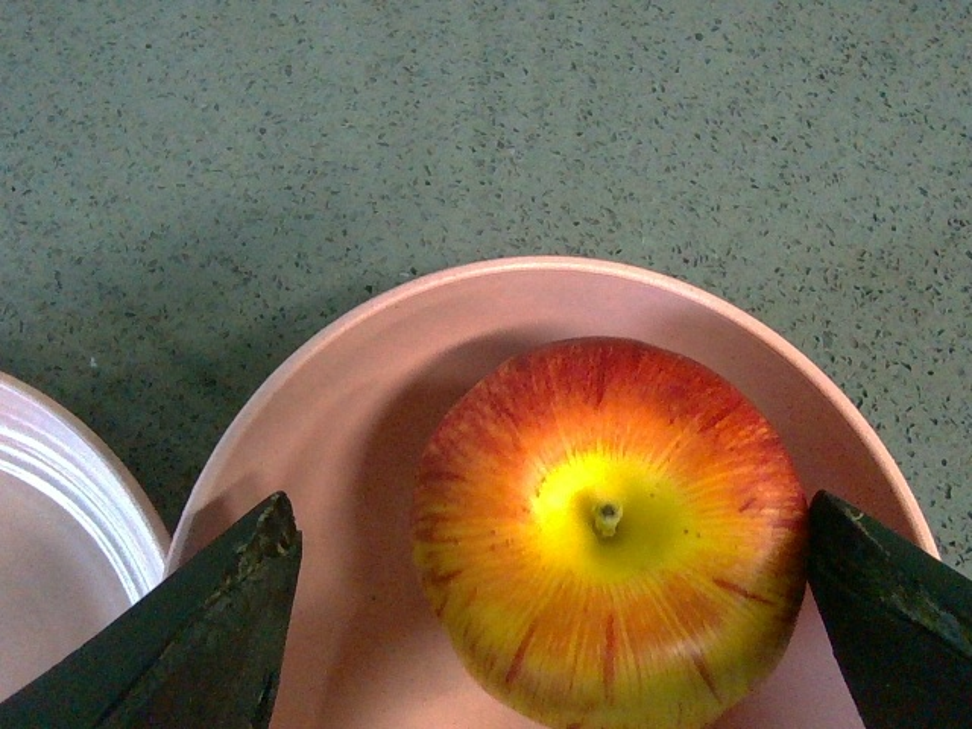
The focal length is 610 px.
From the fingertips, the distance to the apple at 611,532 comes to 1.6 centimeters.
